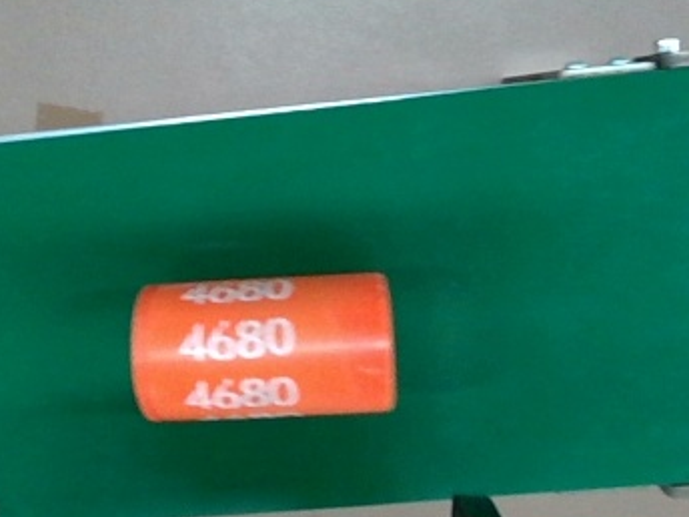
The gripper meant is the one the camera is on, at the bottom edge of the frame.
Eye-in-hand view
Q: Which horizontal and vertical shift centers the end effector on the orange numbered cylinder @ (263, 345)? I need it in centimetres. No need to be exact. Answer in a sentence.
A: Aligning the claw with the orange numbered cylinder @ (263, 345) in the gripper frame takes 1 cm right and 3 cm up.
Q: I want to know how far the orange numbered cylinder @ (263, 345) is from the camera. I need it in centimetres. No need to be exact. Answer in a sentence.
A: The orange numbered cylinder @ (263, 345) appears at a camera distance of 19 cm.
